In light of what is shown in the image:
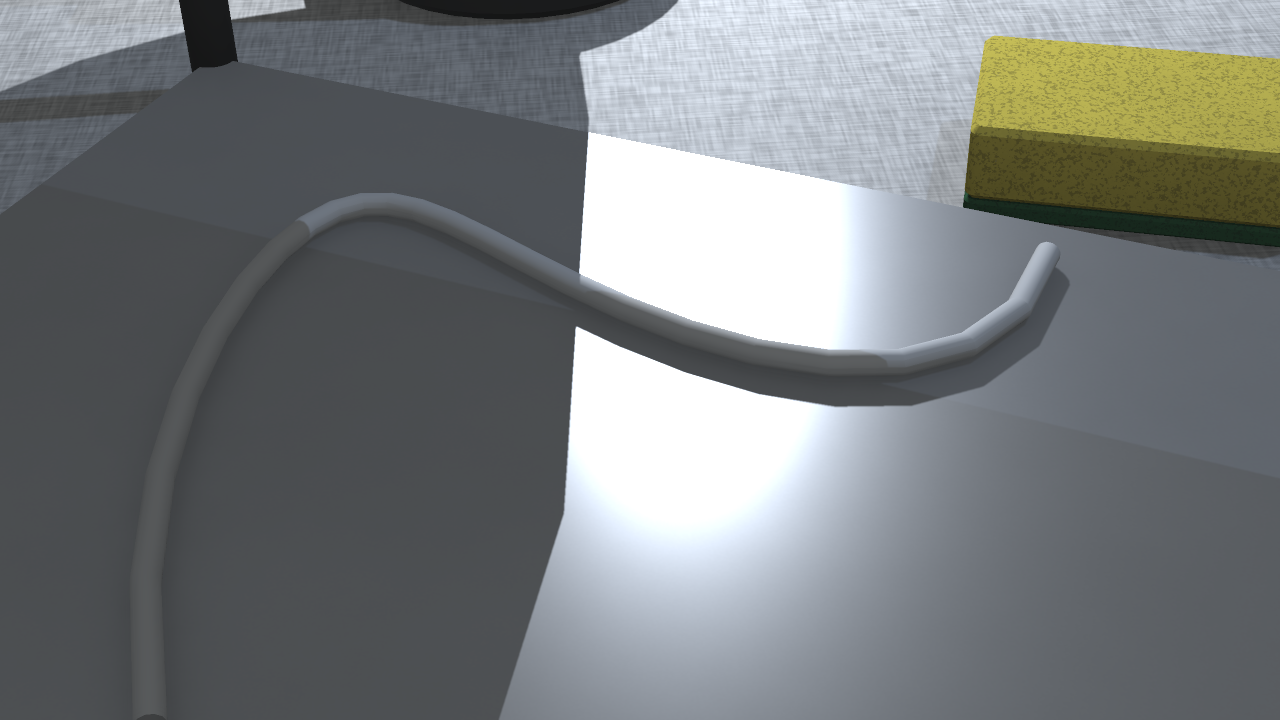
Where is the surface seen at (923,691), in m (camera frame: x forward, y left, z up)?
(0.372, -0.058, -0.068)

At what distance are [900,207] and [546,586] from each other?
0.601 feet

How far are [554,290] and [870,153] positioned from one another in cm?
13.8

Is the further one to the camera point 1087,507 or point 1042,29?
point 1042,29

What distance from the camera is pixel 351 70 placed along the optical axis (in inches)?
24.88

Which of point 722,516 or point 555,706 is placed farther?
point 722,516

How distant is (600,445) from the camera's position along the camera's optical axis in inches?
17.26

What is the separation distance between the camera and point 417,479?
0.429m

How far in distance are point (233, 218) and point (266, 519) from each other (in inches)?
5.36

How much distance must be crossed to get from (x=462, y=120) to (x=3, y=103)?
167 millimetres

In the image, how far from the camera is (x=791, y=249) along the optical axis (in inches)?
19.97

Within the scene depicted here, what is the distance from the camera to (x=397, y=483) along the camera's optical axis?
1.405ft

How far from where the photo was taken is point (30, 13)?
67.4 cm

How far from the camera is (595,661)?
0.380 metres

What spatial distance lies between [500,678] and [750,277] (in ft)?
0.525

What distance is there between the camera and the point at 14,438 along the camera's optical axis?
0.445 m

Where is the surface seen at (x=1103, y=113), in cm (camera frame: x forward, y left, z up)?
(53.5, -13.6, 7.3)

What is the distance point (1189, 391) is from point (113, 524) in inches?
10.29

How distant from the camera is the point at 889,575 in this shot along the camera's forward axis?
40.0cm

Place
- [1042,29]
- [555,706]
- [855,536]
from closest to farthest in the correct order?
[555,706]
[855,536]
[1042,29]

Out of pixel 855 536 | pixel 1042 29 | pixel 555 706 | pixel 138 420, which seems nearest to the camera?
pixel 555 706

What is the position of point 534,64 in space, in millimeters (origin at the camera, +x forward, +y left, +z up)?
(633, 37, 103)
